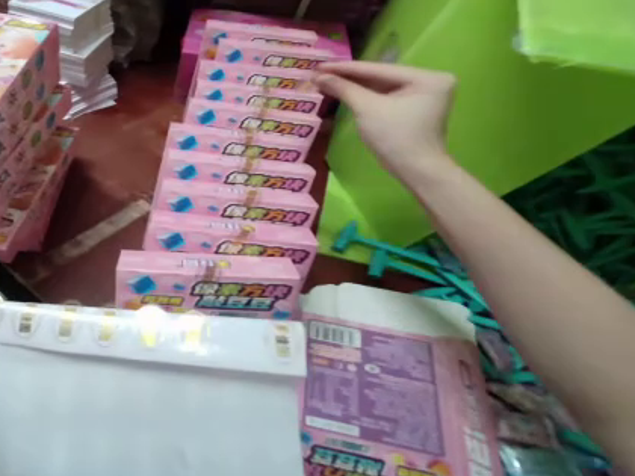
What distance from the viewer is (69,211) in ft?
1.671

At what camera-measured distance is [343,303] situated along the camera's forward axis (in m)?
0.542

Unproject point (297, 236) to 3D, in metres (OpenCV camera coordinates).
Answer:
(-0.016, -0.001, 0.402)

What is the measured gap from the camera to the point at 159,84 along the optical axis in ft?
2.216

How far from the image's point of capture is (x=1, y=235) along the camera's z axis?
0.327 metres

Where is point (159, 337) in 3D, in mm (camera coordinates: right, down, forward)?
(-82, 72, 260)

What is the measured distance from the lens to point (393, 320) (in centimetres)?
54.8

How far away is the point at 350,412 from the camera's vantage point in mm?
486

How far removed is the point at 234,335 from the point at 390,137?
0.197m

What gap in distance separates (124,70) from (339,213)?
0.420 m

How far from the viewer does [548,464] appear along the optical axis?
0.548m

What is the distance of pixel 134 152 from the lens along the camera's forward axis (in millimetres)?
590

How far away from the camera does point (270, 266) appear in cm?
37.5

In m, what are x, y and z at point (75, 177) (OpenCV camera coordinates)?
(-0.283, -0.090, 0.526)

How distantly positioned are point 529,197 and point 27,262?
1.929ft

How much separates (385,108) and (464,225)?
11.1 centimetres
